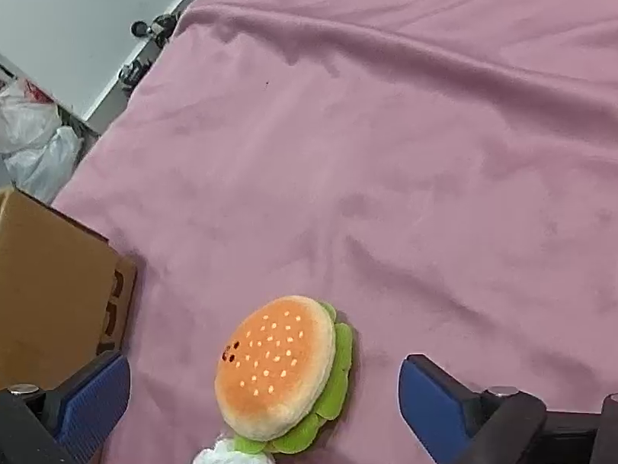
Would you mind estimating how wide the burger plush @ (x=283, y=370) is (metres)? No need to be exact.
The burger plush @ (x=283, y=370) measures 0.05 m across.
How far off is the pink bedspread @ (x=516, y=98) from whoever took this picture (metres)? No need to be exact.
Looking through the camera, the pink bedspread @ (x=516, y=98) is about 0.20 m away.
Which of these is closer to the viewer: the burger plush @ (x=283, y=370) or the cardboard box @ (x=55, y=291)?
Depth-wise, of the burger plush @ (x=283, y=370) and the cardboard box @ (x=55, y=291), the nearer is the burger plush.
